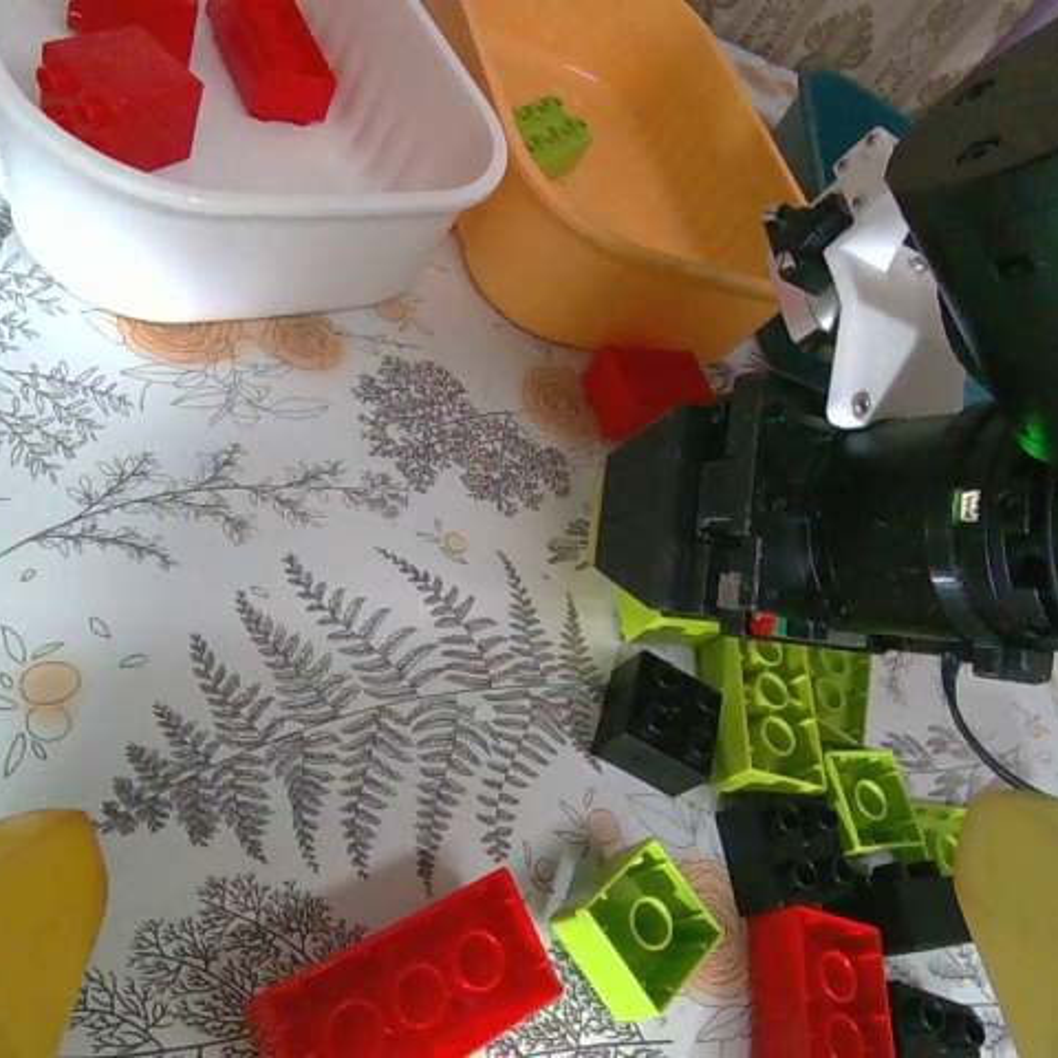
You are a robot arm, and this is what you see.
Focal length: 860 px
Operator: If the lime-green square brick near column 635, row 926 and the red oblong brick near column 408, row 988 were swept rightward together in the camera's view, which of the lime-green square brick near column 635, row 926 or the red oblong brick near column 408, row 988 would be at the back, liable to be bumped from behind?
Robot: the red oblong brick
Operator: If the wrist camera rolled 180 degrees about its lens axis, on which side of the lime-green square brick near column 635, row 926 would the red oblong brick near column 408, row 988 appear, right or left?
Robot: right
